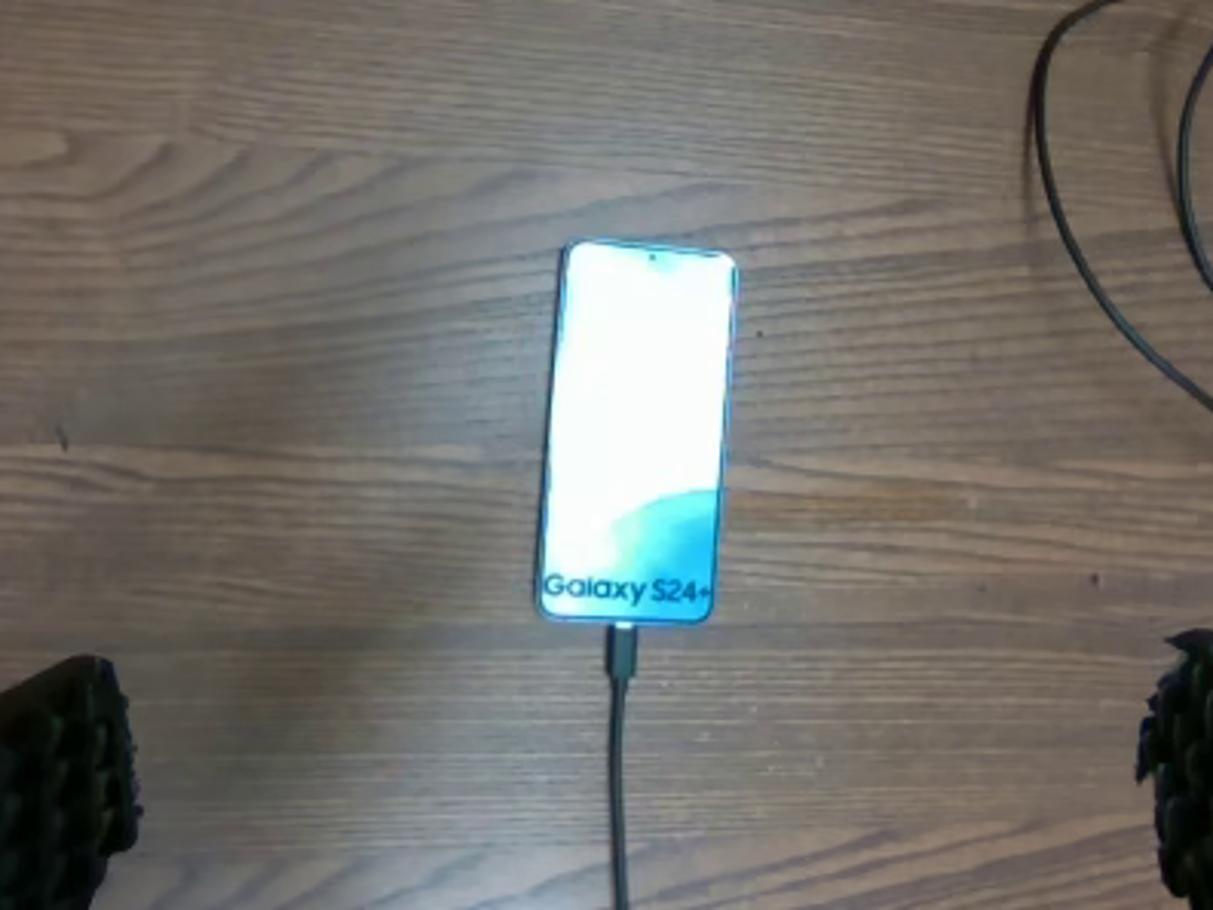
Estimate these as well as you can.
Could you tell me whether the phone at 641,387 would fit into a gap 2 inches wide? Yes or no?
no
What is the real-world size of the phone at 641,387 at its longest? [inches]
6.1 inches
Camera-to-phone at 641,387 range? [inches]
16.5 inches
